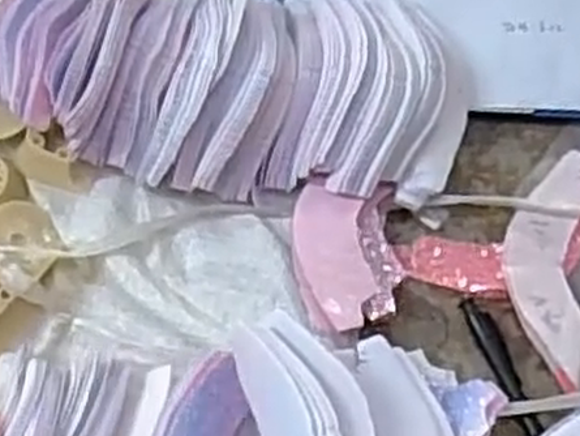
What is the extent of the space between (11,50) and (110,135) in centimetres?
7.1

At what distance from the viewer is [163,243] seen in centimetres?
54.6

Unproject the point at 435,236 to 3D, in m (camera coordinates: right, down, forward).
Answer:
(0.079, 0.010, 0.558)

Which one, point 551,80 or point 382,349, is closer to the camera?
point 382,349

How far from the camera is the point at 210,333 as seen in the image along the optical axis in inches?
20.25

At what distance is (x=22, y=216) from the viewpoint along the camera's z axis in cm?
53.7

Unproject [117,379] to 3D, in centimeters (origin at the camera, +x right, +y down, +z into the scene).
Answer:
(-8.4, 7.8, 49.4)

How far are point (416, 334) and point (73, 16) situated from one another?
0.252 meters

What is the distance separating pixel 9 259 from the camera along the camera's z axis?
511mm

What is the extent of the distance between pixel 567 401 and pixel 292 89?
0.213 metres

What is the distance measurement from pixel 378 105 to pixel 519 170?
0.094 m

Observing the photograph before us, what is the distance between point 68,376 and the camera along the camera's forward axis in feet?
1.595

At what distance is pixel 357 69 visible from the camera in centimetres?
54.5

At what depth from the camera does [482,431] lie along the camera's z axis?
1.595 ft

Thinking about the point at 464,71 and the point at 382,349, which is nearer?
the point at 382,349

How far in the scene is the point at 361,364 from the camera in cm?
49.9

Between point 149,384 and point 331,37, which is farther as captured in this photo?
point 331,37

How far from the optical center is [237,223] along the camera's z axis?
551mm

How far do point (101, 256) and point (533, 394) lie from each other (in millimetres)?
234

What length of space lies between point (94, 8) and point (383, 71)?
0.163 metres

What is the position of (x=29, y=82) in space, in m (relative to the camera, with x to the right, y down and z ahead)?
(-0.140, -0.072, 0.535)
